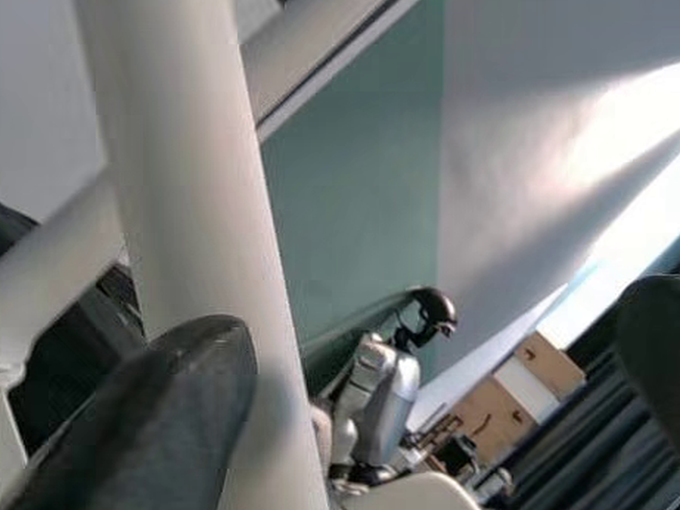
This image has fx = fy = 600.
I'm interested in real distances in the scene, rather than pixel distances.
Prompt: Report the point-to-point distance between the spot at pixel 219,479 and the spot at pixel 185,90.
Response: 7.0 centimeters

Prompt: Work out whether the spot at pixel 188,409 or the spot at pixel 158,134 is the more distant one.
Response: the spot at pixel 158,134

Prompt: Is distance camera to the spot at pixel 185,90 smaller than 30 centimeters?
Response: yes

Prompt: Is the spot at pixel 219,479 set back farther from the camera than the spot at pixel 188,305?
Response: no

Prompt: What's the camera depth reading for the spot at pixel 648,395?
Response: 8.9 centimeters

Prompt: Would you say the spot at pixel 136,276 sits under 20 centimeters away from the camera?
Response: yes

